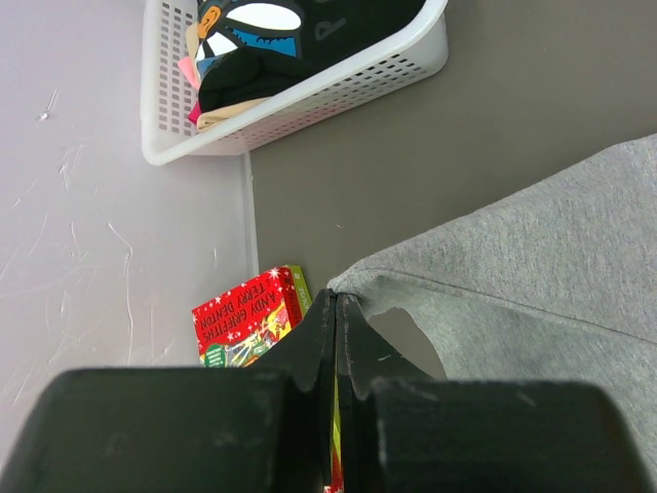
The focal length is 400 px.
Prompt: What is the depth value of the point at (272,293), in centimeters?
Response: 37.4 centimeters

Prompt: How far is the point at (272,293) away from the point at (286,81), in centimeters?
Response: 18.7 centimeters

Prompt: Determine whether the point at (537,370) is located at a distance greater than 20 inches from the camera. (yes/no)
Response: No

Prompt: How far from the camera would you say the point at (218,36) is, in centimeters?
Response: 38.6 centimeters

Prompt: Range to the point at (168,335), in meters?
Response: 0.428 meters

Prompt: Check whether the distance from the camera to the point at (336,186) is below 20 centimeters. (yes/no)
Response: No

